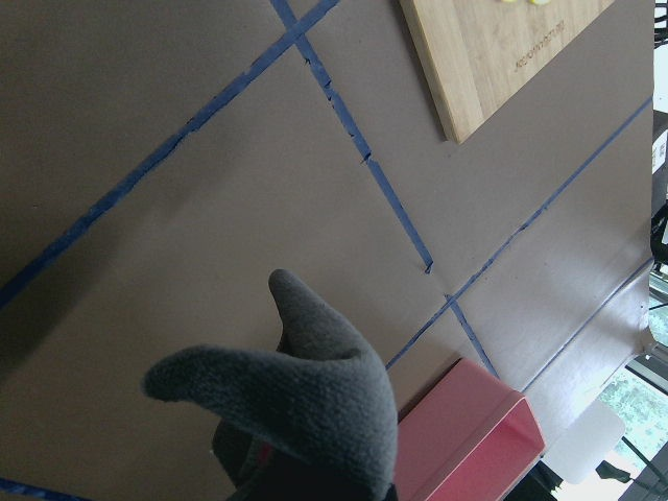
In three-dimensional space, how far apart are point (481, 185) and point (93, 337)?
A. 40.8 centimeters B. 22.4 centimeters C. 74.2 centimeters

A

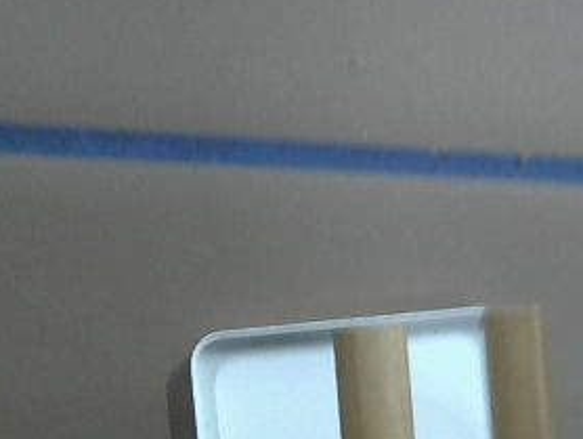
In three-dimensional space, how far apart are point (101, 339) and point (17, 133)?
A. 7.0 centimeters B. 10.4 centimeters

A

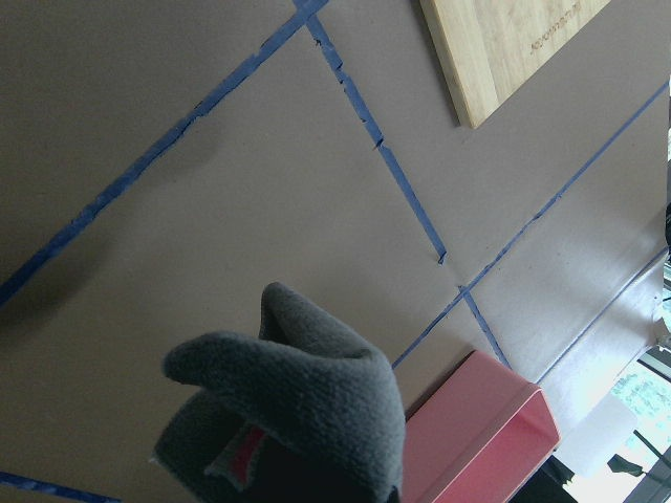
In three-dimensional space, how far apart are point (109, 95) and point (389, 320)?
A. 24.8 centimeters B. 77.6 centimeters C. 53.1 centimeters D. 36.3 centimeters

D

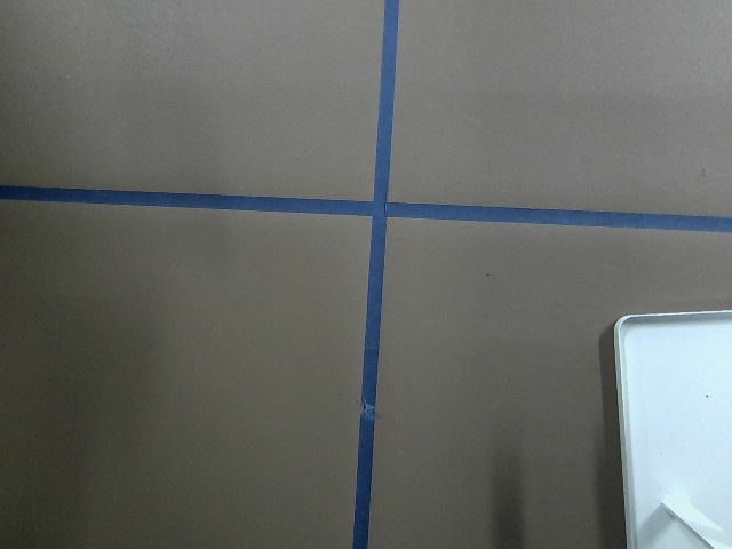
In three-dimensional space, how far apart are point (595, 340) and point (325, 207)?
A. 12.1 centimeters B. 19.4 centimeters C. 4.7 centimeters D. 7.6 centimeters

B

